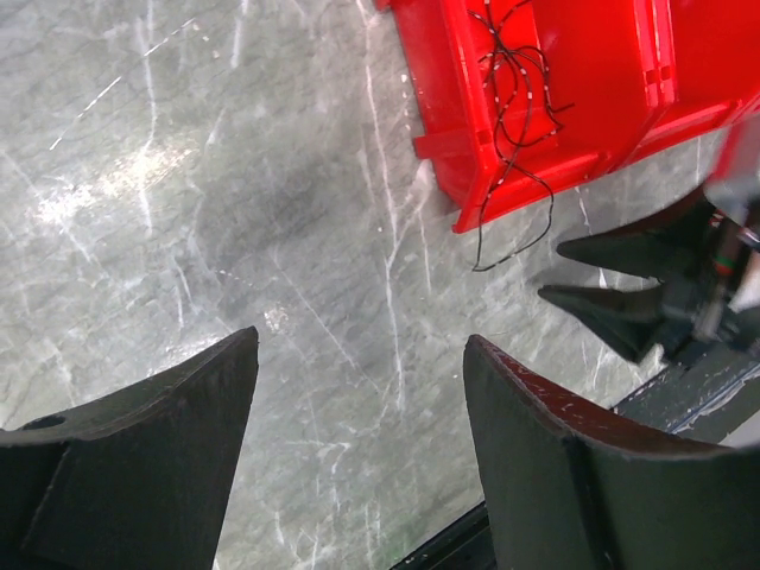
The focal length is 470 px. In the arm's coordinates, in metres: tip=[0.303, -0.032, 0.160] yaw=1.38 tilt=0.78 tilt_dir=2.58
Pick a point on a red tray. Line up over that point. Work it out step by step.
Red tray: pixel (653, 74)
Going straight down, the gripper lands at: (290, 277)
Offset right in the picture ≈ 0.192 m
Offset up in the picture ≈ 0.120 m
Picture right, in the arm's axes = (cos(yaw), sin(yaw)) = (cos(1.38), sin(1.38)) = (0.190, 0.982)
Picture up, in the arm's axes = (-sin(yaw), cos(yaw)) = (-0.982, 0.190)
Move = offset right × picture right + offset up × picture up = 0.192 × (0.190, 0.982) + 0.120 × (-0.982, 0.190) = (-0.081, 0.211) m
New position = tip + move = (0.303, -0.032) + (-0.081, 0.211) = (0.222, 0.179) m
Distance to move = √((-0.081)² + 0.211²) = 0.226 m
Lined up before the move (within 0.02 m)? 0.226 ≥ 0.02, so no
